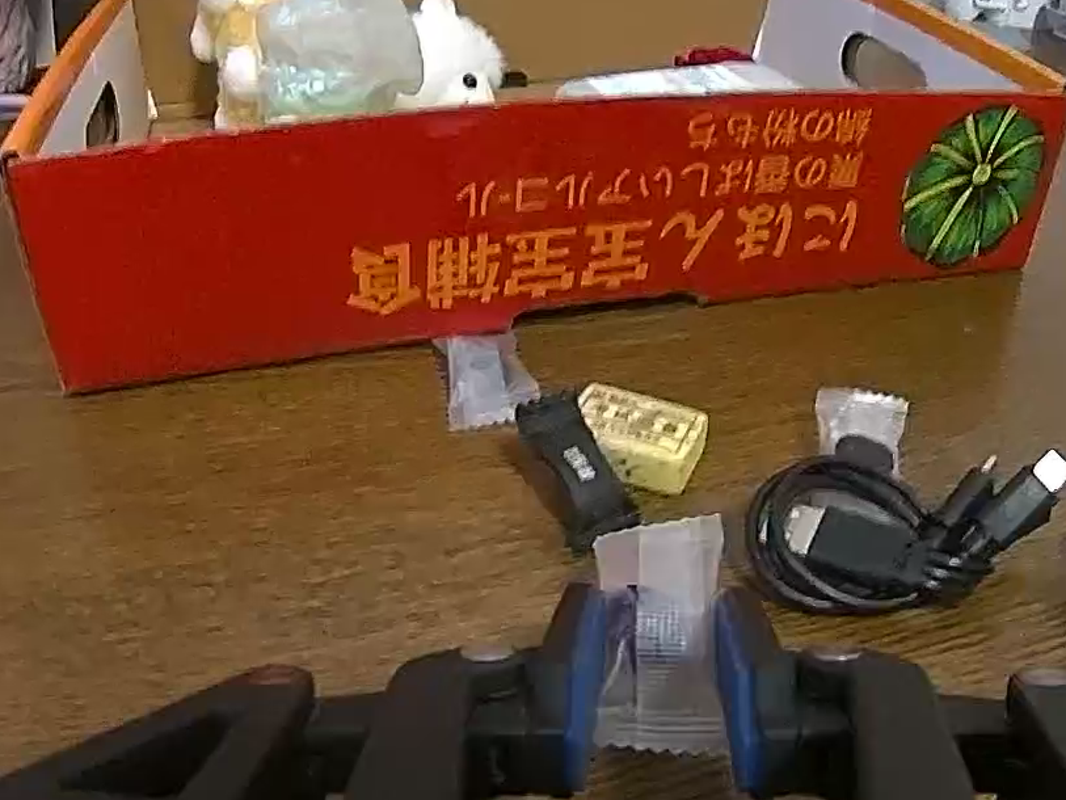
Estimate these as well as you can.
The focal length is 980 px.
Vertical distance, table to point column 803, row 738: 7.3 cm
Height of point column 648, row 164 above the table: 5.2 cm
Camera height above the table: 15.6 cm
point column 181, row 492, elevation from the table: 0.0 cm
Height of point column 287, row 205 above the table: 5.1 cm
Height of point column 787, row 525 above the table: 1.6 cm
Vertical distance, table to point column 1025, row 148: 5.1 cm
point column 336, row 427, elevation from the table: 0.0 cm
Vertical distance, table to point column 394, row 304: 1.7 cm
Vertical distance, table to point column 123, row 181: 6.4 cm
